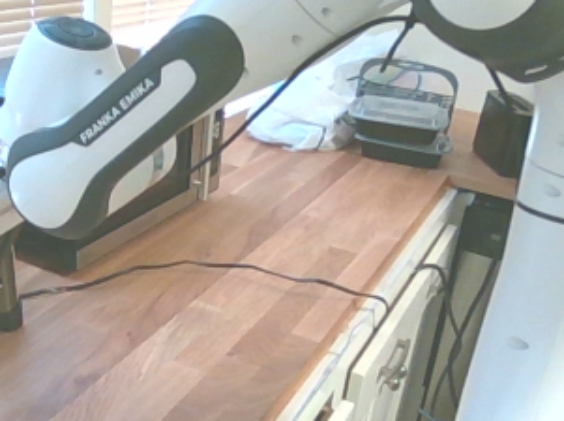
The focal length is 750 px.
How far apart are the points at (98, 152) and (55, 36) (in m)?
0.143
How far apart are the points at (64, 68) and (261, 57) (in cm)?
21.1
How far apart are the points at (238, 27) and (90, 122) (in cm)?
13.9
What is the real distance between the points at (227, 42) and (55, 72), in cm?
20.5
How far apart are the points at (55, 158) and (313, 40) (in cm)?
22.7
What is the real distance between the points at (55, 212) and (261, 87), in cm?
20.1
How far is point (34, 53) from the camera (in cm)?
67.4
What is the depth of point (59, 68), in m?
0.673
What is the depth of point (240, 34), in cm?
54.5
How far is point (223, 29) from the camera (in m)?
0.542
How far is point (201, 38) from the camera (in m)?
0.540
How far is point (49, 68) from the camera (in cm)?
67.3
